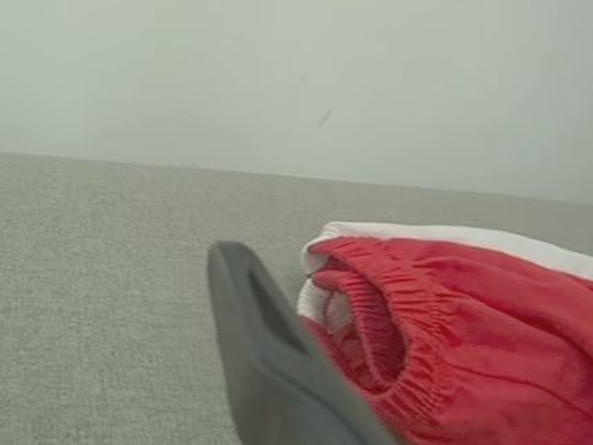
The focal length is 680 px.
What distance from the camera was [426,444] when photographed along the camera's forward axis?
10.01 inches

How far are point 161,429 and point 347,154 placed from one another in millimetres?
501

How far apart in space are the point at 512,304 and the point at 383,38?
442 mm

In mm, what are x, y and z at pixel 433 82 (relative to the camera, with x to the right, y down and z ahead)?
(120, -132, 705)

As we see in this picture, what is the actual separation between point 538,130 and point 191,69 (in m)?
0.357

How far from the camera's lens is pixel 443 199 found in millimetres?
529

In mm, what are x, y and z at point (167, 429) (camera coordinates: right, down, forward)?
(-44, 72, 238)

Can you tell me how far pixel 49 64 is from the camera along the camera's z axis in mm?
559

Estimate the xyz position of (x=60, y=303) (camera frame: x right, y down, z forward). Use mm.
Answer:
(-97, 35, 276)

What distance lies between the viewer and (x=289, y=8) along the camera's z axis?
620 mm

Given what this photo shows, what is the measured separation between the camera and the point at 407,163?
73.8 cm

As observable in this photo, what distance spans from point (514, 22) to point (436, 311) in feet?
1.689

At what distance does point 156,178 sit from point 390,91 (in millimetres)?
328

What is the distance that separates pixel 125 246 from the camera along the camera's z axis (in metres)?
0.334

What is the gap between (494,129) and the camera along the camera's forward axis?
29.62 inches

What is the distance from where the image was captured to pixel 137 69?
1.943ft

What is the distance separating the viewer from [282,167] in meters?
0.691
